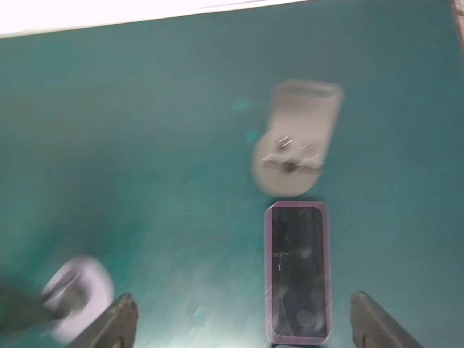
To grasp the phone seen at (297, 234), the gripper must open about 7.9 centimetres.
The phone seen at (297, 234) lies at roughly 30.8 centimetres from the camera.
